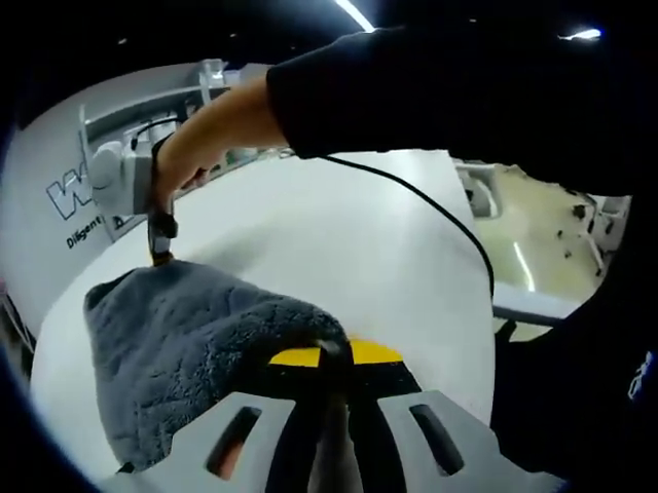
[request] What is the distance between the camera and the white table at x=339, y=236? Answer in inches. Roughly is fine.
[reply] 10
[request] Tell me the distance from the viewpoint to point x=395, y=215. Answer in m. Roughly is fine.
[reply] 0.26
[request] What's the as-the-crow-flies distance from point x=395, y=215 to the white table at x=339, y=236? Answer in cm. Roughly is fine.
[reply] 8
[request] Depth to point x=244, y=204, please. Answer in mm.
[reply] 448
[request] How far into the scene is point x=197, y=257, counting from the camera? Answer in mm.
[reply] 278
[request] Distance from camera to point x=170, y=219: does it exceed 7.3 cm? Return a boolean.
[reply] true
